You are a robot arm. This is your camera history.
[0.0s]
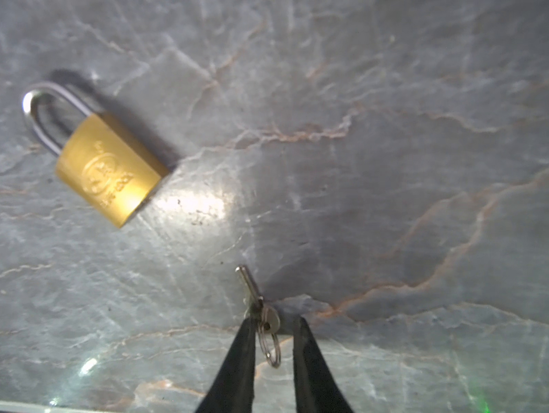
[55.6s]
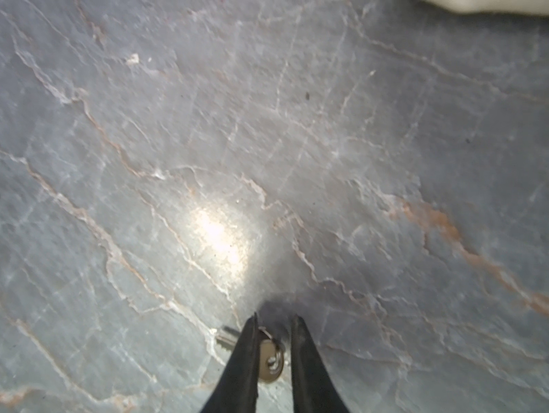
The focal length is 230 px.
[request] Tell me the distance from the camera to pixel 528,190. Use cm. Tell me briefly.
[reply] Approximately 8 centimeters.
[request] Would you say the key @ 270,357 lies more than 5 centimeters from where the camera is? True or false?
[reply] true
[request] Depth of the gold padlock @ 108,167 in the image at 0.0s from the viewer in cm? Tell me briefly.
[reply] About 7 centimeters.
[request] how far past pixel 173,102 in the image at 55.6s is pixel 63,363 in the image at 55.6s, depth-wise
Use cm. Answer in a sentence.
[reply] My estimate is 3 centimeters.
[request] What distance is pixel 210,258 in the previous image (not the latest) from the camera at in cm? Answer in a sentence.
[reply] It's about 9 centimeters away.
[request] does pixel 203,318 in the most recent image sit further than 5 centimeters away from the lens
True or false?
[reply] true
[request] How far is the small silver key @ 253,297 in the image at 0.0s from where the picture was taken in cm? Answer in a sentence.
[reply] It's roughly 9 centimeters from the lens.
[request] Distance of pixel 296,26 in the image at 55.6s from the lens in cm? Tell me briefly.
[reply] Estimated at 8 centimeters.
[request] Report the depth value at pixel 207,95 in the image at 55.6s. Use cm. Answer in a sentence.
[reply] It's 9 centimeters away.
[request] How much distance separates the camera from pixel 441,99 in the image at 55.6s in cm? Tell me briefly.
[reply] 8 centimeters, roughly.
